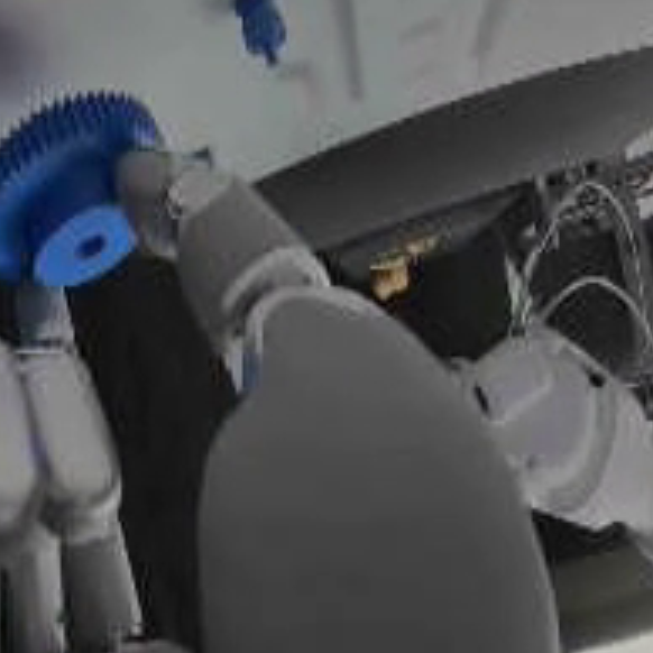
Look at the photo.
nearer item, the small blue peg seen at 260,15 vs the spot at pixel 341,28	the small blue peg seen at 260,15
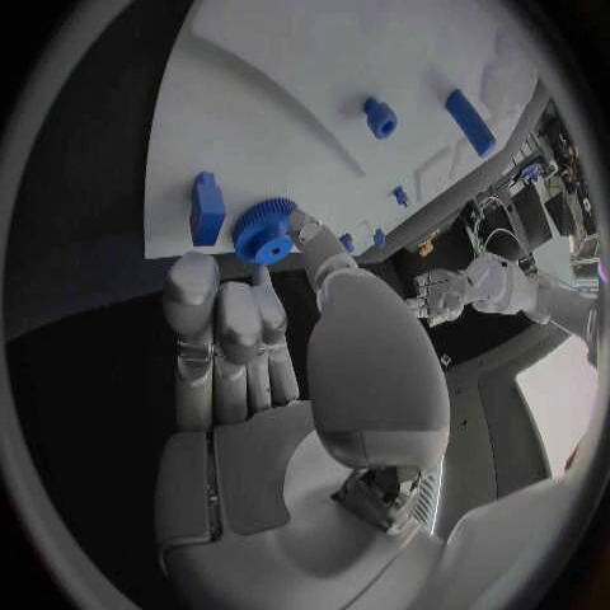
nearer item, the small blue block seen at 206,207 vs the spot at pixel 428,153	the small blue block seen at 206,207
